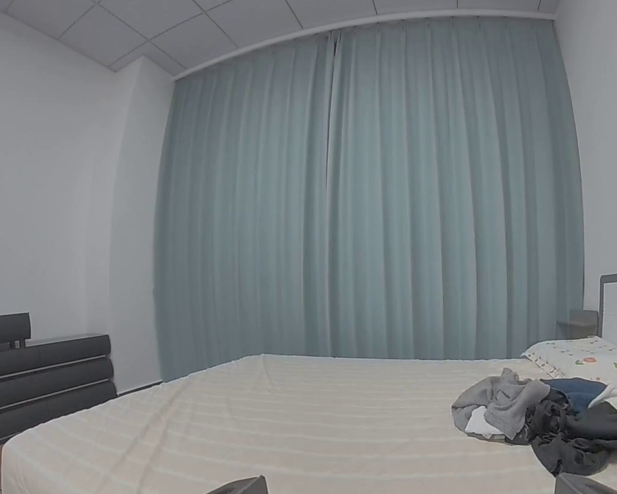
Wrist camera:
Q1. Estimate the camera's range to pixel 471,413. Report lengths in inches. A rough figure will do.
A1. 24 in

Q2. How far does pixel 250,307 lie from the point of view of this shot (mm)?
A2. 2375 mm

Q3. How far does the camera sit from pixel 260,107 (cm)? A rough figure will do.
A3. 262 cm

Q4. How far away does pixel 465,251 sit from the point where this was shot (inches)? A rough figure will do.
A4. 71 in

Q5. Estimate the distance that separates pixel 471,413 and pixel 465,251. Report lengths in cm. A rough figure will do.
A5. 138 cm

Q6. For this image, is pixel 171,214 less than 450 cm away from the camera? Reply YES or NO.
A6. YES

